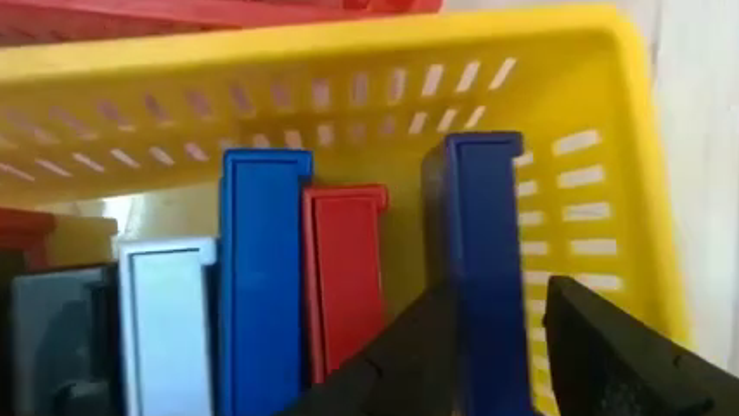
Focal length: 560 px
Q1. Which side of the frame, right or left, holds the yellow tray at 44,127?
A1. left

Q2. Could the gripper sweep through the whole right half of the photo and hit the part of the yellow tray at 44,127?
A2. no

